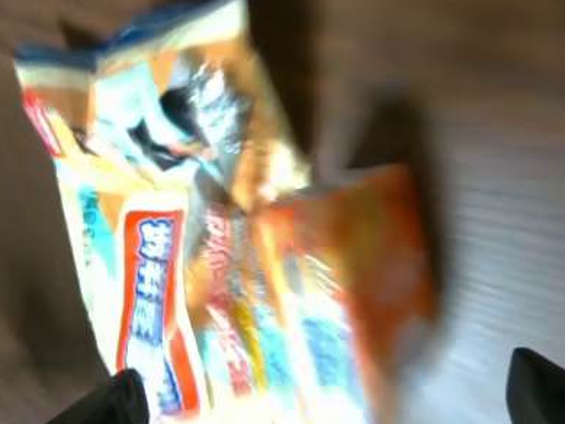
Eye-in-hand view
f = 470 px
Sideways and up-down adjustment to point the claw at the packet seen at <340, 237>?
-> 0.3 inches right and 0.8 inches up
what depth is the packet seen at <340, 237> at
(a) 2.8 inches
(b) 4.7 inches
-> b
